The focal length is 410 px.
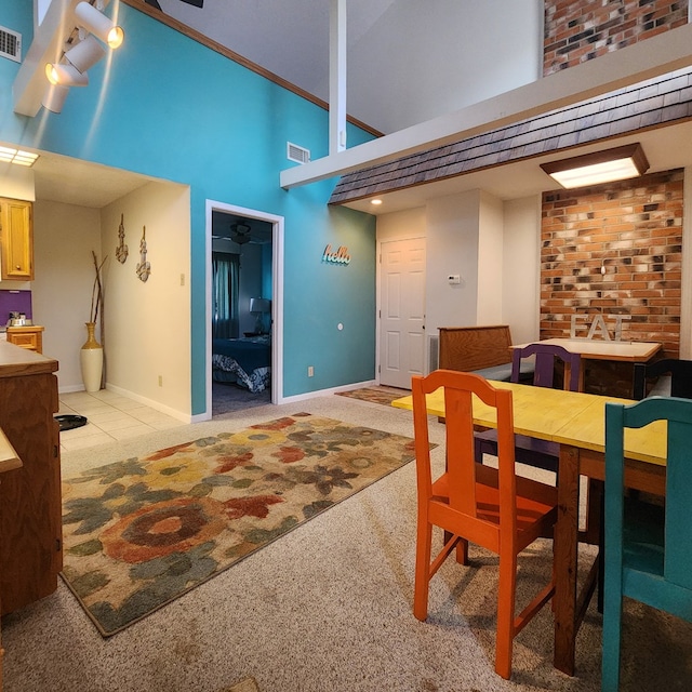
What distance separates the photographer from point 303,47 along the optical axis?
18.5 feet

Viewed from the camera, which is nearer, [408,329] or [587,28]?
[587,28]

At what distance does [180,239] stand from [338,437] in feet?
8.47

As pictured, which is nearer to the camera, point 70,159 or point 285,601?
point 285,601

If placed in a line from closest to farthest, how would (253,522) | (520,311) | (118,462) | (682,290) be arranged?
1. (253,522)
2. (118,462)
3. (682,290)
4. (520,311)

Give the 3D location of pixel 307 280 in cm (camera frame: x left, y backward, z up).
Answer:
(49, -531, 84)

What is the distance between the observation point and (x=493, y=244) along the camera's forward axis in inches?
202

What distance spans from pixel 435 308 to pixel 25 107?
4412 mm

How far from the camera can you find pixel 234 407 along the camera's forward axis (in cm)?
485

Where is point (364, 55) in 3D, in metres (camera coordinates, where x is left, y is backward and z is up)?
(-0.28, -6.10, 4.30)

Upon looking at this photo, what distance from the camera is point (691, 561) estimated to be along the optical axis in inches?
38.6

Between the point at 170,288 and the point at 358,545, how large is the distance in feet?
11.5

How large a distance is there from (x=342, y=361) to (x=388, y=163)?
266 centimetres

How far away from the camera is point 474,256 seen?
4934 mm

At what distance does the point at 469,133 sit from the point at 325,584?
127 inches

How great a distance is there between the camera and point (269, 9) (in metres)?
5.10

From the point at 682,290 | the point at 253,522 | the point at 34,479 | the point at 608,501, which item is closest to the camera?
the point at 608,501

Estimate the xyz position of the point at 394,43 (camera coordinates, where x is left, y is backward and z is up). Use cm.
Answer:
(-68, -586, 430)

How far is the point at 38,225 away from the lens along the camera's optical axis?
540cm

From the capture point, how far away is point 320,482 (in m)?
2.74

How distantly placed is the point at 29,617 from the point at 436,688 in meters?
1.49

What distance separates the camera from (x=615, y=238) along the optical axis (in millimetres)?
4395

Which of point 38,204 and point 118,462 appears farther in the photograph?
point 38,204
